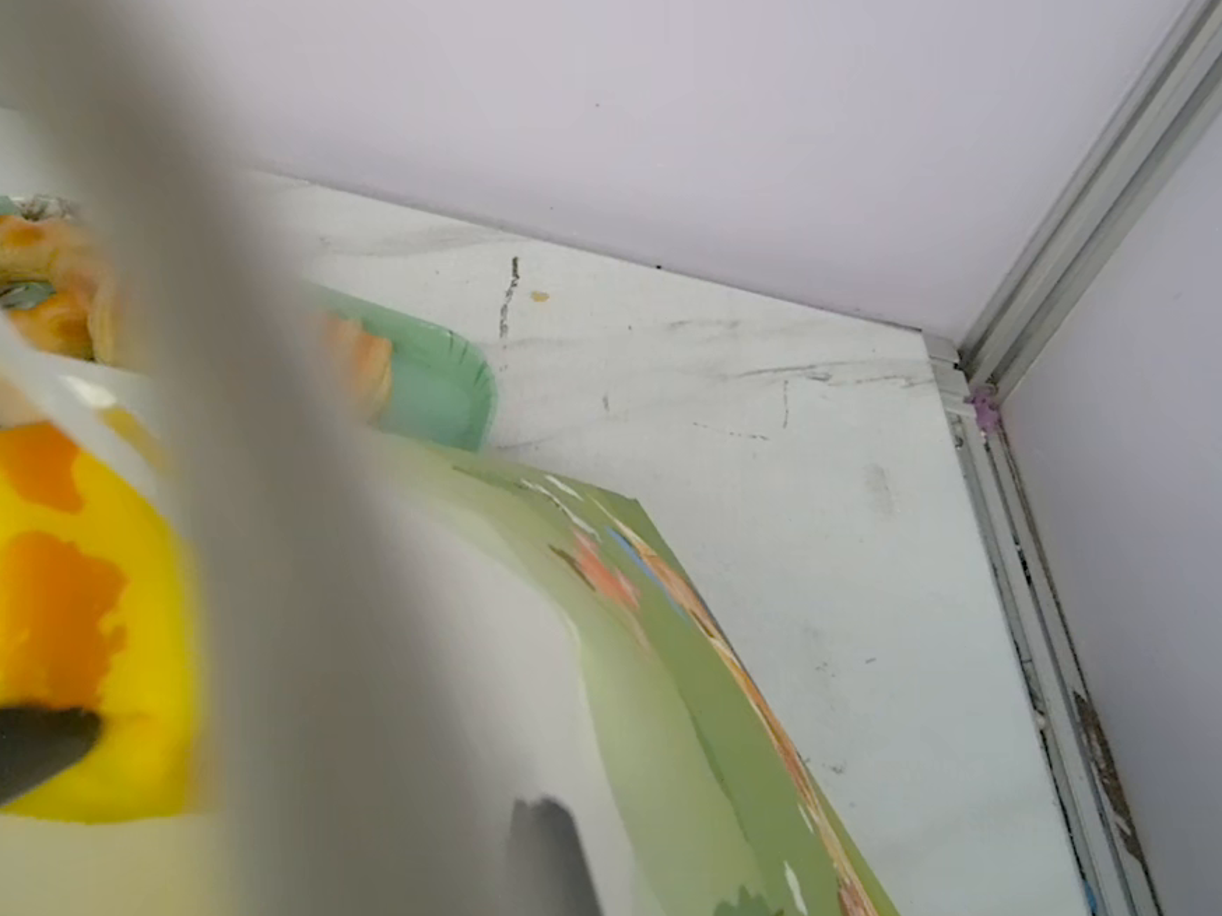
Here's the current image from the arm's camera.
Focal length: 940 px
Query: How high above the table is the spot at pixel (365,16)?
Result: 4 in
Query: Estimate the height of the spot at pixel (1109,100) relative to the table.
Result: 6 in
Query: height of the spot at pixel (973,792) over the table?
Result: 0 in
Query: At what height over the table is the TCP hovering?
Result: 11 in
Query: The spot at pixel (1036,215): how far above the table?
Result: 3 in
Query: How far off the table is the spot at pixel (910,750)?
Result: 0 in
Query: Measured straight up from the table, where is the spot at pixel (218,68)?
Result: 2 in
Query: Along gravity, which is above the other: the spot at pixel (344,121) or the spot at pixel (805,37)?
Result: The spot at pixel (805,37)
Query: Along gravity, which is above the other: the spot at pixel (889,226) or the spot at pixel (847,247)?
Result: The spot at pixel (889,226)
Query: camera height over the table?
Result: 15 in
